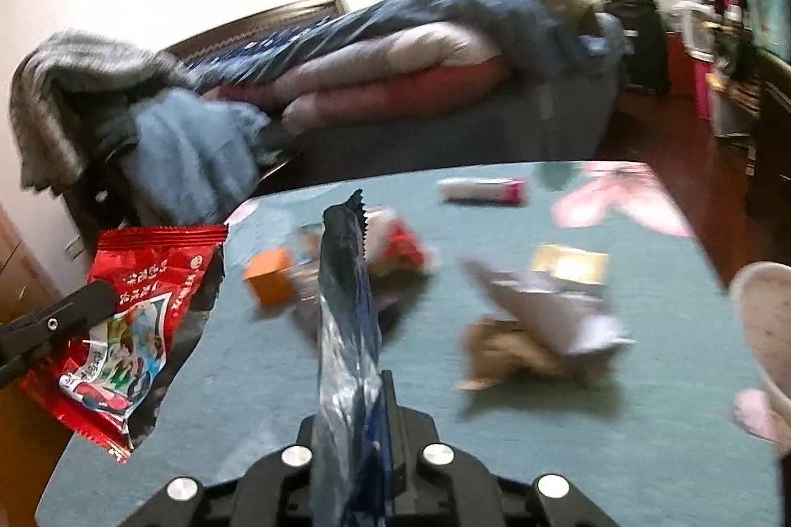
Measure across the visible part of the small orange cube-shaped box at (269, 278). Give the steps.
True span ≈ 5.0 cm
Edges: (264, 252), (275, 305)
Span in pixels = √((275 − 264)² + (305 − 252)²) = 54 px
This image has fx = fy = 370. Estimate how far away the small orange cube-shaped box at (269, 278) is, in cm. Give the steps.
Distance = focal length × true span / span in pixels = 370 × 5.0 / 54 = 34.3 cm
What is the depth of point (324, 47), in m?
0.694
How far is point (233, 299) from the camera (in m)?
0.364
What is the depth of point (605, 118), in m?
1.165
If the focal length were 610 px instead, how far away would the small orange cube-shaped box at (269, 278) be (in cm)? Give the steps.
Distance = focal length × true span / span in pixels = 610 × 5.0 / 54 = 56.5 cm
